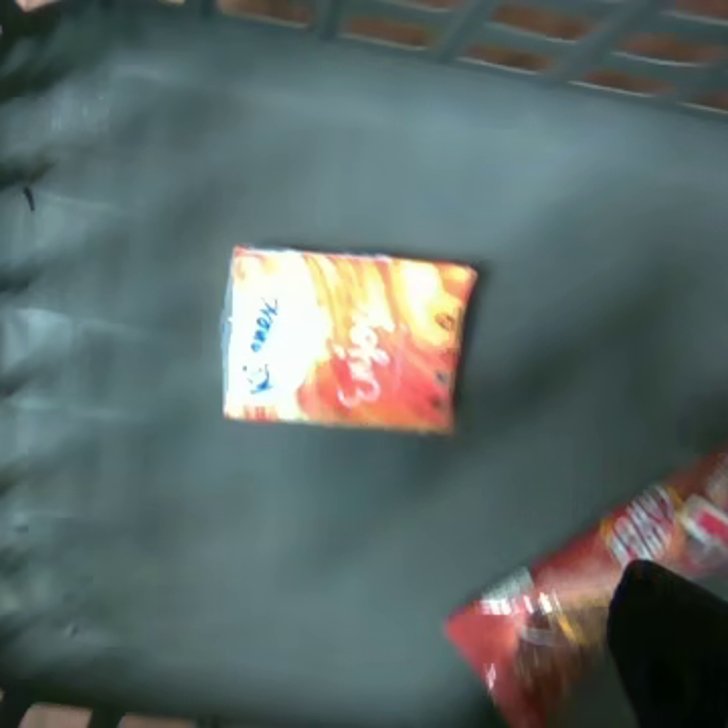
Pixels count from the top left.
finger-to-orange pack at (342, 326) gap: 112 mm
